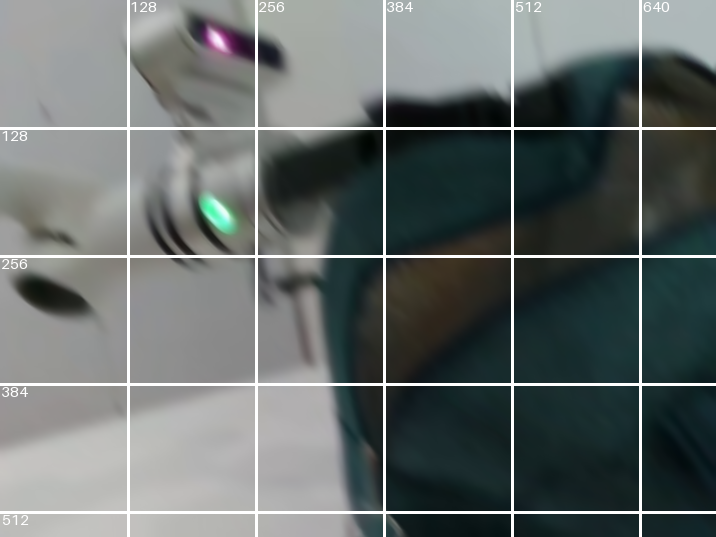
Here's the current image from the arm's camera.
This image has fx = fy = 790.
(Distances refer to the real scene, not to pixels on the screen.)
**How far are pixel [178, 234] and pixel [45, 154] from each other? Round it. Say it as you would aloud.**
one hundred ten centimetres

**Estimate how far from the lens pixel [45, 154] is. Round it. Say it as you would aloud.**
one hundred forty-one centimetres

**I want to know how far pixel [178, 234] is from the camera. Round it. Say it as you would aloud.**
forty-two centimetres

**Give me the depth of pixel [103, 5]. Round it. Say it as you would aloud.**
one hundred forty-two centimetres

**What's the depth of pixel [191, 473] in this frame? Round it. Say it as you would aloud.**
fifty-seven centimetres

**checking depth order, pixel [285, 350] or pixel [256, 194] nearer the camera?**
pixel [256, 194]

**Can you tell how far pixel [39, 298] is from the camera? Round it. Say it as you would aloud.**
forty-eight centimetres

